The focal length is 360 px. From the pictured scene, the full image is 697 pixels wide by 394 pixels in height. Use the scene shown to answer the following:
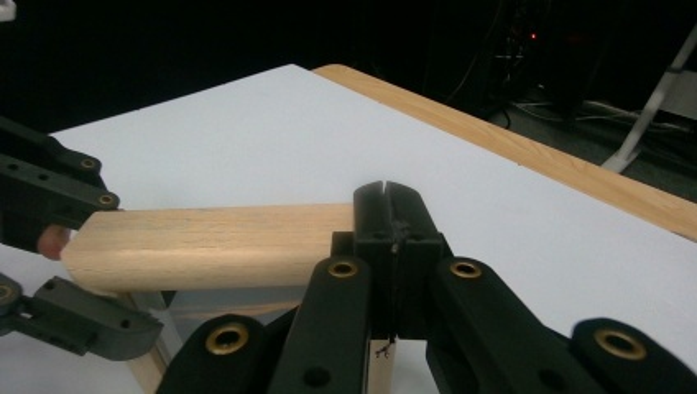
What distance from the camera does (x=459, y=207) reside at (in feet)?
1.049

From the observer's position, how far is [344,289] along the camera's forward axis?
66 mm

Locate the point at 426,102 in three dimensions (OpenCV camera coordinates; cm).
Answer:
(11.8, -14.2, 52.9)

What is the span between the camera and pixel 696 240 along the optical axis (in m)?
0.313

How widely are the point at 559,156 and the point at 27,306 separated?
1.555 ft

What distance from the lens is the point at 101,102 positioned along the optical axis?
841 mm

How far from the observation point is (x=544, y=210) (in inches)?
12.43

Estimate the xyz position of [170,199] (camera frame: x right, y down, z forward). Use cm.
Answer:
(-16.3, 0.1, 32.8)

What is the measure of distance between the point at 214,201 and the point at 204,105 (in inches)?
8.12

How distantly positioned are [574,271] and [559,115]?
1.646 meters

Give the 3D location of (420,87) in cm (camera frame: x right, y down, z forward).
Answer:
(31.3, -47.4, 153.0)

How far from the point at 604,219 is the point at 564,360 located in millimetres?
322

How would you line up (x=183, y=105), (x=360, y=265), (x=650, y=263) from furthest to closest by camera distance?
(x=183, y=105) > (x=650, y=263) > (x=360, y=265)

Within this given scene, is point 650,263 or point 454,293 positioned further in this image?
point 650,263

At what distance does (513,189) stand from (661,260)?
0.120 meters

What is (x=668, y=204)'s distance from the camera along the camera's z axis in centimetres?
35.0

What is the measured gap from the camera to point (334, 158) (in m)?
0.380

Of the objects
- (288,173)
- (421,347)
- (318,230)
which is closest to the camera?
(318,230)

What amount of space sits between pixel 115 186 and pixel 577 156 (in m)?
1.633

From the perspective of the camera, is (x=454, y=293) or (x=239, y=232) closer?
(x=454, y=293)

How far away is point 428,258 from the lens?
0.079 meters

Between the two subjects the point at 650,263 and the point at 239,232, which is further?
the point at 650,263

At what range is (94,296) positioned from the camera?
0.121 m
